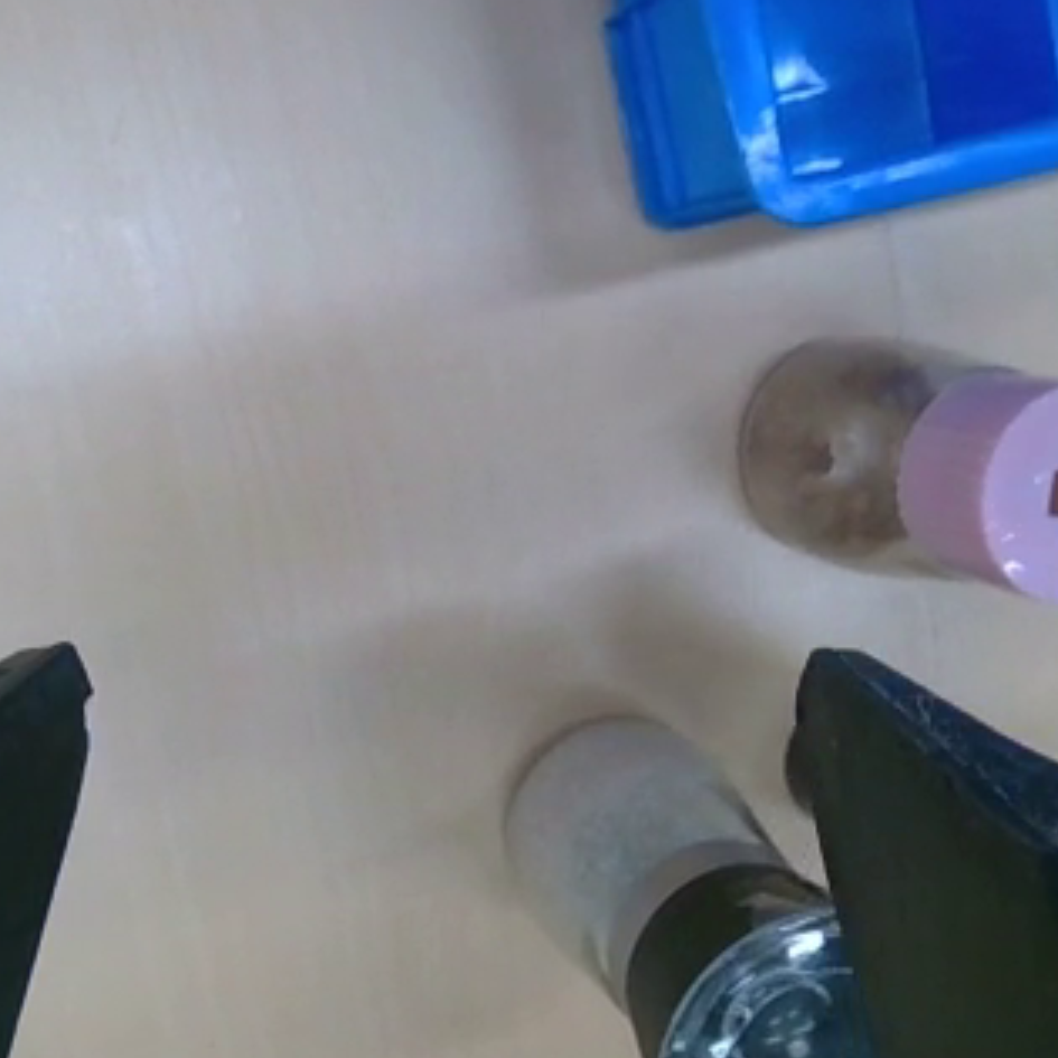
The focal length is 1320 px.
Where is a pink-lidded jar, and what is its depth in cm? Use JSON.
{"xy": [891, 458], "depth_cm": 29.5}
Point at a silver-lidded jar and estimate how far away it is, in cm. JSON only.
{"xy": [653, 871], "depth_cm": 28.6}
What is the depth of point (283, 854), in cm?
35.1
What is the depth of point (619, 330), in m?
0.349
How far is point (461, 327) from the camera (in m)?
0.340
